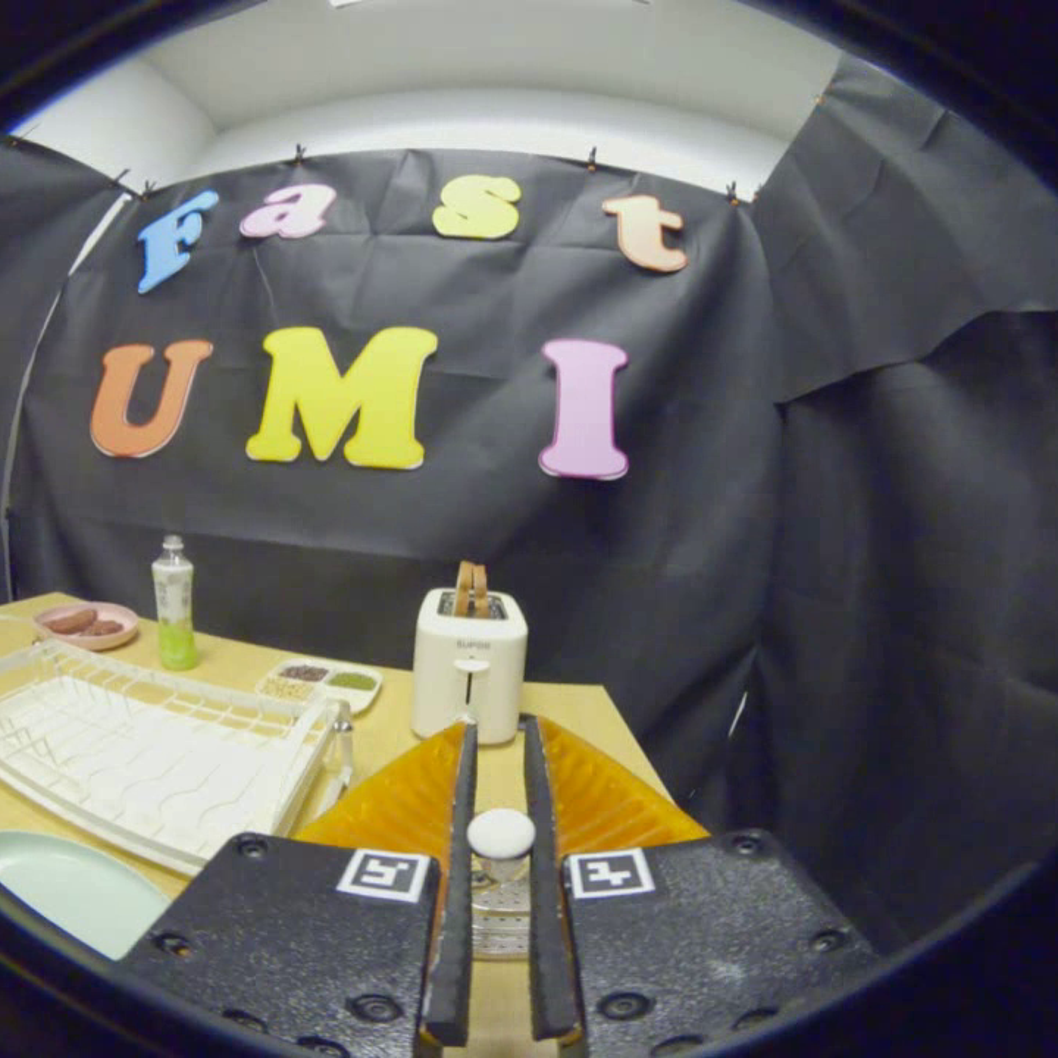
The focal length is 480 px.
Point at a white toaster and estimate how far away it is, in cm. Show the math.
Pixel: (468, 648)
Opposite edges: (413, 661), (524, 671)
Span in the image = √((524 − 413)² + (671 − 661)²) = 111 px
True span ≈ 11.9 cm
Distance = focal length × true span ÷ span in the image = 480 × 11.9 ÷ 111 = 51.5 cm
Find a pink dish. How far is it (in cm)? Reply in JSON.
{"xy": [109, 612], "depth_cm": 63.6}
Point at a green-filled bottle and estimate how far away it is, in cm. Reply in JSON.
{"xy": [174, 570], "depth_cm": 53.8}
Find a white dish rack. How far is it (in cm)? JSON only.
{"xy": [168, 758], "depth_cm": 31.2}
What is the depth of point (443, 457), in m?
0.841
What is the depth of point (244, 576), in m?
0.802
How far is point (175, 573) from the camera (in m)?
0.540
